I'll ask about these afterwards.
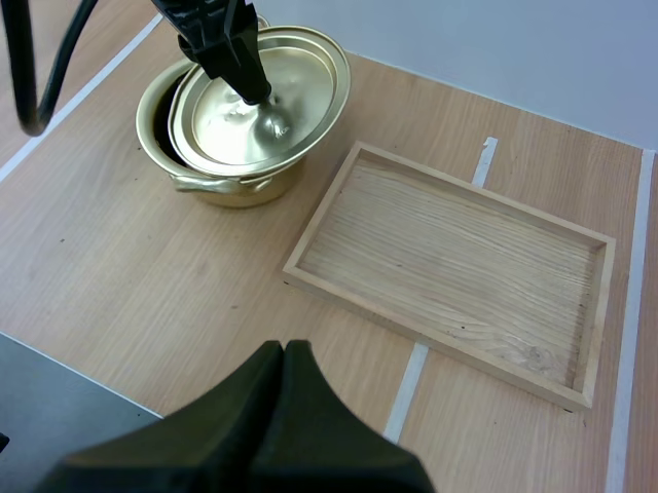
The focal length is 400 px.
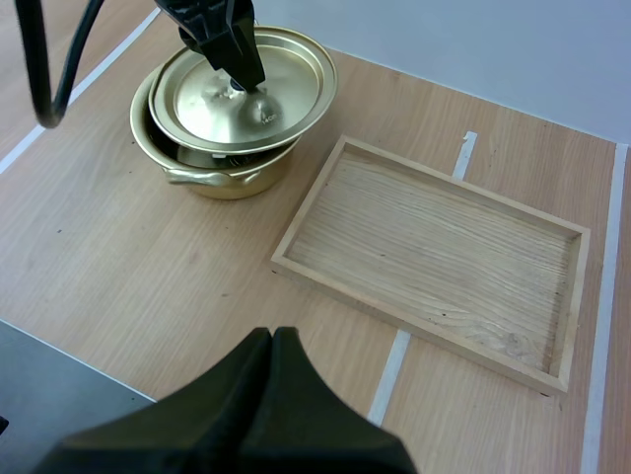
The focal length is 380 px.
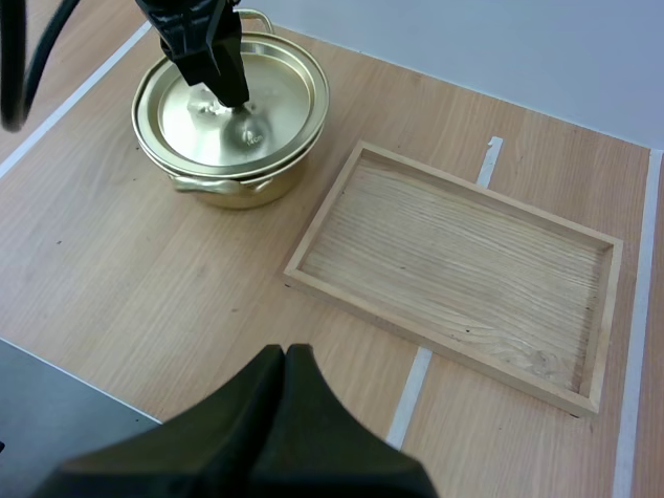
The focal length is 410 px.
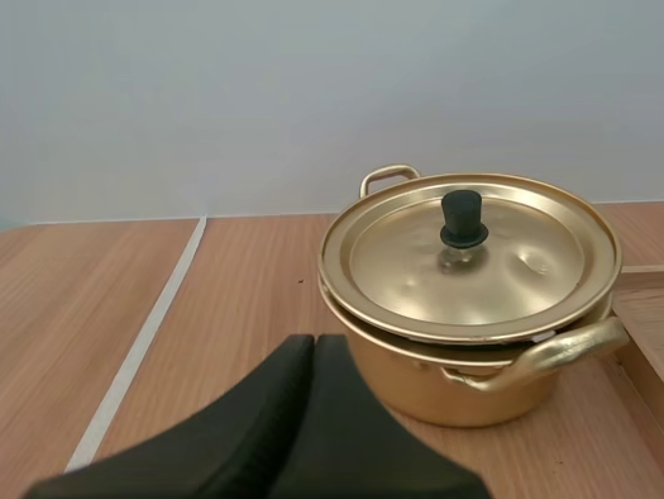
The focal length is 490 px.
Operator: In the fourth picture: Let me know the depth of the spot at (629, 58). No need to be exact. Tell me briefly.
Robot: Its depth is about 404 mm.
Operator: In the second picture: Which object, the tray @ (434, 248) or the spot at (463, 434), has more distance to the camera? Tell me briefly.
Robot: The tray @ (434, 248) is further.
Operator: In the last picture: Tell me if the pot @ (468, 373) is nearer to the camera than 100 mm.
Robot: no
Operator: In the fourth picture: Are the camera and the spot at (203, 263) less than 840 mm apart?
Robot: yes
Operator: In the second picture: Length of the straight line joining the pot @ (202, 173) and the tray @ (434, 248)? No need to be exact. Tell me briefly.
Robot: They're about 220 mm apart.
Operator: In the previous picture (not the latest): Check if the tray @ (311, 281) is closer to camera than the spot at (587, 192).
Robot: yes
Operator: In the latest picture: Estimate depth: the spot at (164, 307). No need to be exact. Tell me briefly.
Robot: 388 mm, roughly.
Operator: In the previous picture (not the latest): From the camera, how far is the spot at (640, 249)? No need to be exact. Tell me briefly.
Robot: About 380 mm.
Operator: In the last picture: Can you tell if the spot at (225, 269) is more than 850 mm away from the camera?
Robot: no
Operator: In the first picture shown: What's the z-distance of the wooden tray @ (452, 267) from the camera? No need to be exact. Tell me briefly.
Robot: Its depth is about 360 mm.
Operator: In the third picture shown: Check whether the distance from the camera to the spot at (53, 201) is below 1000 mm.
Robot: yes
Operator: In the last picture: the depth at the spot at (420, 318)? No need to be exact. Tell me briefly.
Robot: Maybe 245 mm.
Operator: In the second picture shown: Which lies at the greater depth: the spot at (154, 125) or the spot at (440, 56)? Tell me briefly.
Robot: My answer is the spot at (440, 56).
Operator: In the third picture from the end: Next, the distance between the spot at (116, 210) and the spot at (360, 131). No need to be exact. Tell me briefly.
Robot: I'd say 272 mm.
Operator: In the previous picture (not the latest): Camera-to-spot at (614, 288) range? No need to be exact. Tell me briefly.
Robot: The camera is 336 mm from the spot at (614, 288).
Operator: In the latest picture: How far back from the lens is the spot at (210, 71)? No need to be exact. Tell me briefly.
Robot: I'd say 432 mm.
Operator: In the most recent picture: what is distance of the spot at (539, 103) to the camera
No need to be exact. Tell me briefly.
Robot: Roughly 431 mm.
